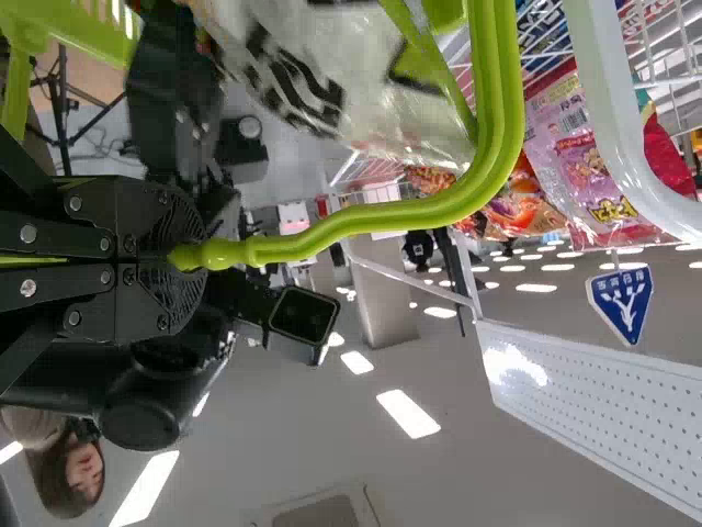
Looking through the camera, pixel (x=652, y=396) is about 20.2 inches away.
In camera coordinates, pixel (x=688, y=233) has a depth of 8.1 inches.
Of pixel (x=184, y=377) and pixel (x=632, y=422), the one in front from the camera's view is pixel (x=184, y=377).
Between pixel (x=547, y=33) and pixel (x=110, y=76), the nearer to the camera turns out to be pixel (x=547, y=33).
